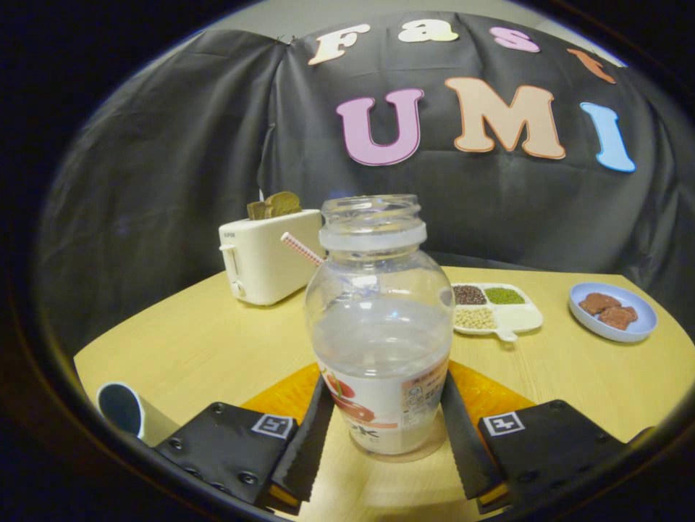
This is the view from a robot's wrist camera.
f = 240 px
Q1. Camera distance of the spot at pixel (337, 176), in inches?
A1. About 31.0 in.

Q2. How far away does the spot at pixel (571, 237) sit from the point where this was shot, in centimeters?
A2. About 42.3 cm.

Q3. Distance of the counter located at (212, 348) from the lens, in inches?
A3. About 11.7 in.

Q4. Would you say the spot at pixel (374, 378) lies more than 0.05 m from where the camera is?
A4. Yes.

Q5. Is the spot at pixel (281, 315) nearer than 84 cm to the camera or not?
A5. Yes.

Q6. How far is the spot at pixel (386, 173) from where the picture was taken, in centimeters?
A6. About 68.5 cm.

